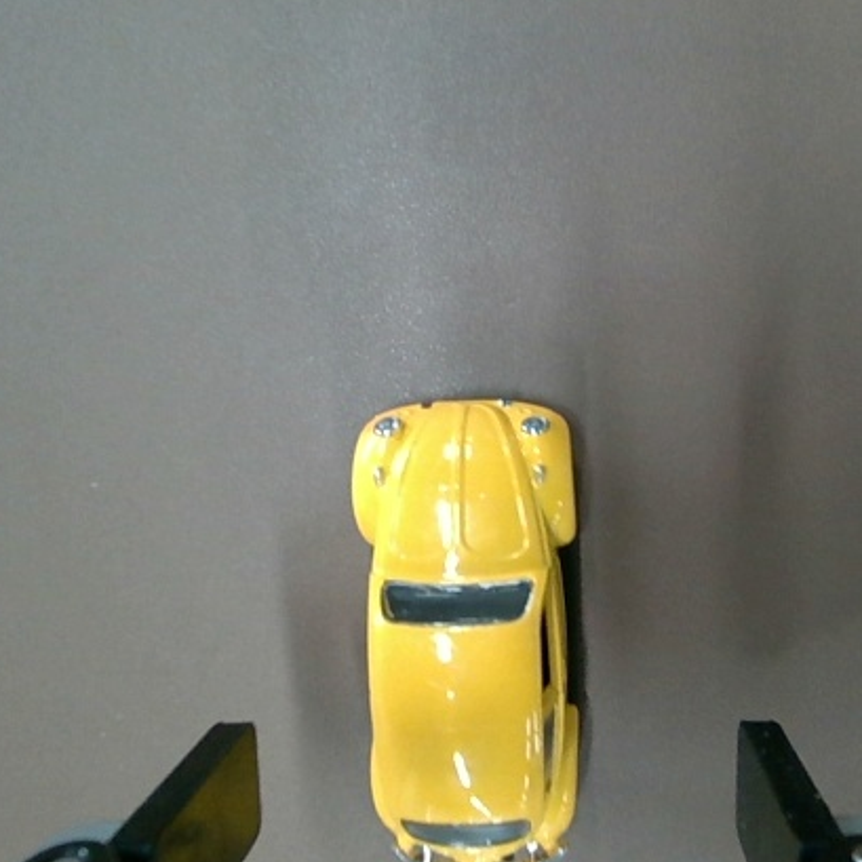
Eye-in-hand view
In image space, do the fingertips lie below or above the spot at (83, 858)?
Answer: above
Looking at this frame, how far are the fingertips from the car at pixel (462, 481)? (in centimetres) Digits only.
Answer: 6
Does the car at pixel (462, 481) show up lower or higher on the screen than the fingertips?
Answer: higher
